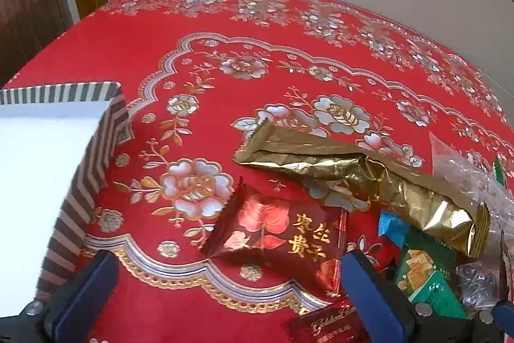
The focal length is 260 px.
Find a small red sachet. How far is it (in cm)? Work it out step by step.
Position in the image: (297, 238)
Edges: (271, 268), (295, 200)
Apparent span = √((295 − 271)² + (268 − 200)²) = 72 px
Physical span ≈ 4.0 cm
Distance = focal length × physical span / apparent span = 260 × 4.0 / 72 = 14.4 cm
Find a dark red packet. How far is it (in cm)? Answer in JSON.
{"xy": [321, 335], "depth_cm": 12.1}
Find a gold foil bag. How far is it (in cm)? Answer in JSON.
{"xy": [425, 201], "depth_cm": 11.8}
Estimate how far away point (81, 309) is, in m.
0.071
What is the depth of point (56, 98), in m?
0.178
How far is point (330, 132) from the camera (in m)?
0.208
